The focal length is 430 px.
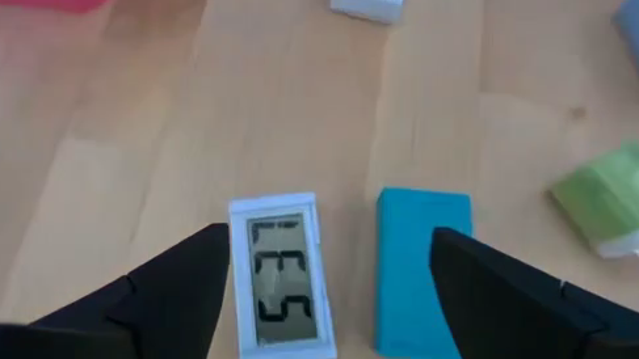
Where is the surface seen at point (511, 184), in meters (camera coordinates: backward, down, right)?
(-0.189, 0.002, 0.082)

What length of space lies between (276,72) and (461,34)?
93mm

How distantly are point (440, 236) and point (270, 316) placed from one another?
0.076 metres

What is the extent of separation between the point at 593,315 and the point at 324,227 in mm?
120

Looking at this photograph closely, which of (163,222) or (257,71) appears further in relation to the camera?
(257,71)

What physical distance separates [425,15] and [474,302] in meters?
0.168

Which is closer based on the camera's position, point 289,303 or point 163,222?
point 289,303

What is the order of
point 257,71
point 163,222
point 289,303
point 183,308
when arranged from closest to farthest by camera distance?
point 183,308 → point 289,303 → point 163,222 → point 257,71

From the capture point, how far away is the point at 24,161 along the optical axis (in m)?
0.183

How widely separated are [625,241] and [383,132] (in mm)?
99

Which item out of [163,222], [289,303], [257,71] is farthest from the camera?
[257,71]

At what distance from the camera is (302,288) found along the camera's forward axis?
15.7 centimetres

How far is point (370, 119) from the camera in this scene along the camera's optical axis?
19.6 cm

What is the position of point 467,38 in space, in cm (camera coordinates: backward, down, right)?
(-21.2, -6.9, 7.2)

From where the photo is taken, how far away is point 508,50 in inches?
8.28

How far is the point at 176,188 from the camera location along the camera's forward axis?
0.182 m

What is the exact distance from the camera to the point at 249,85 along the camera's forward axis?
19.9cm

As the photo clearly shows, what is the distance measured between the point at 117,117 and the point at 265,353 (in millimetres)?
126

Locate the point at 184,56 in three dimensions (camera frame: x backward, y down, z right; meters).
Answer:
(-0.203, -0.060, -0.067)

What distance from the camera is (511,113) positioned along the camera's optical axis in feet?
0.655

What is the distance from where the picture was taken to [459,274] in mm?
93

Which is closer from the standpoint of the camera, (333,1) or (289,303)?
(289,303)

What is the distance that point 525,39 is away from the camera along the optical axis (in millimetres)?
213
